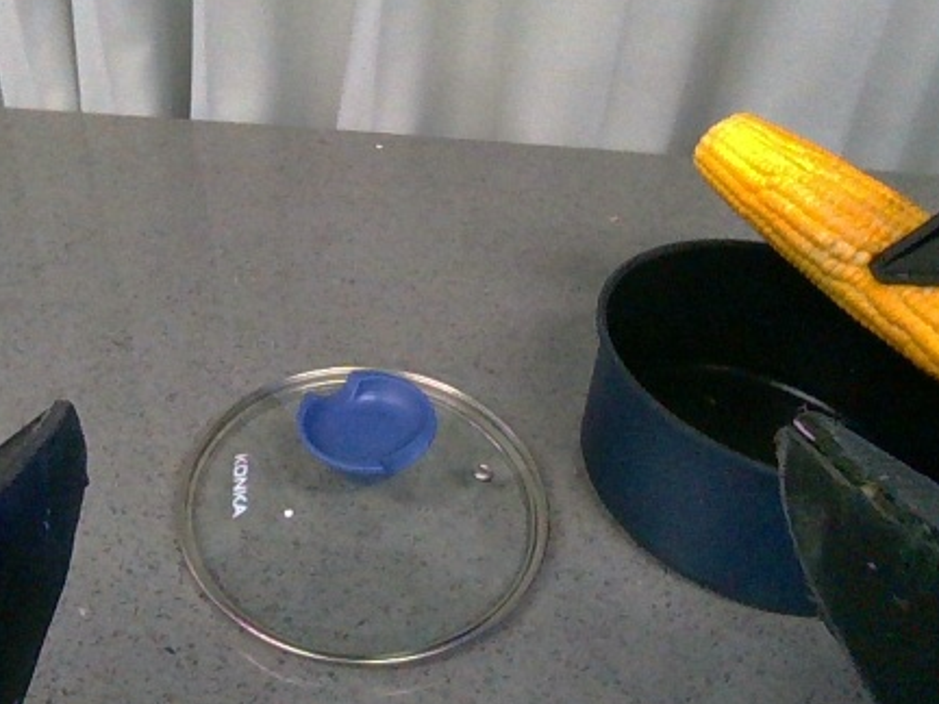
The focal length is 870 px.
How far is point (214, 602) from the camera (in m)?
0.353
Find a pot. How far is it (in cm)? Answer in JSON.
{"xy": [716, 459], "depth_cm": 32.5}
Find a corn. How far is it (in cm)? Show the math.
Pixel: (868, 244)
Endpoints: (830, 301), (904, 196)
Apparent size = sqrt((904 - 830)^2 + (301 - 196)^2) = 128 px
Actual size: about 5.2 cm
Distance from the camera = focal length * actual size / apparent size = 870 * 5.2 / 128 = 35.3 cm
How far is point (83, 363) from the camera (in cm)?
48.4
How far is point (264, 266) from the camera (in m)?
0.572
